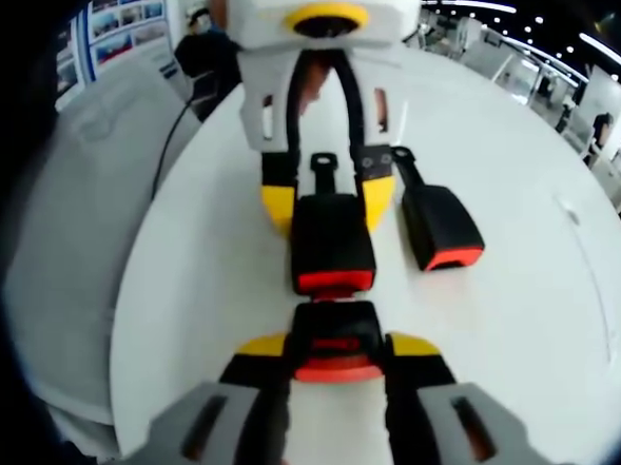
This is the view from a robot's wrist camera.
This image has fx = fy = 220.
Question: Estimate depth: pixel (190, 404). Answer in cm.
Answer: 4.6 centimetres.

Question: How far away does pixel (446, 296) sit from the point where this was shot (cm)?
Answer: 13.4 centimetres.

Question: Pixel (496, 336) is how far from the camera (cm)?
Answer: 10.9 centimetres.

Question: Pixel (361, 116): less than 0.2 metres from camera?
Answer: Yes.

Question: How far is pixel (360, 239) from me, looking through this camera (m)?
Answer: 0.135 metres.

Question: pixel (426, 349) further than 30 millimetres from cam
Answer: Yes.

